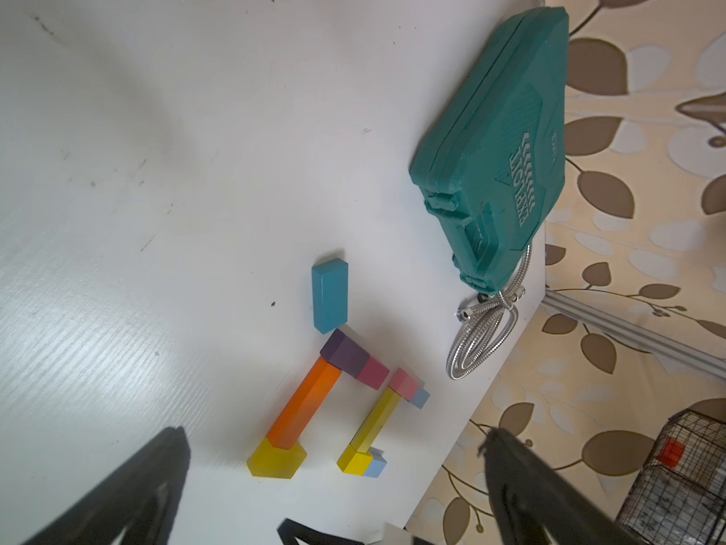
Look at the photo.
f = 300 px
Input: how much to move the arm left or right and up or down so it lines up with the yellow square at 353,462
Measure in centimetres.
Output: 2.4 cm to the right and 30.9 cm down, roughly.
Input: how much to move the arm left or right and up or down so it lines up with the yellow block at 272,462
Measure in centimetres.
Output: 6.2 cm to the left and 19.8 cm down, roughly.
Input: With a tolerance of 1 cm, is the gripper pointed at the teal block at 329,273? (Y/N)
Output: N
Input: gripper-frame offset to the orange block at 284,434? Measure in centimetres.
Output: In gripper coordinates, the offset from the fingertips to the orange block at 284,434 is 5.0 cm to the left, 17.3 cm down and 13.1 cm forward.
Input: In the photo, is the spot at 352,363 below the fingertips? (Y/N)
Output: N.
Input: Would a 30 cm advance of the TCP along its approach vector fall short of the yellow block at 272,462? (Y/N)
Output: N
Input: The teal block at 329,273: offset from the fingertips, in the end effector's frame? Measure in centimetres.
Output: In the end effector's own frame, reaching the teal block at 329,273 takes a move of 0.5 cm to the left, 2.7 cm down and 16.2 cm forward.
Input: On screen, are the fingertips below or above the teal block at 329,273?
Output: In the picture, the fingertips are below the teal block at 329,273.
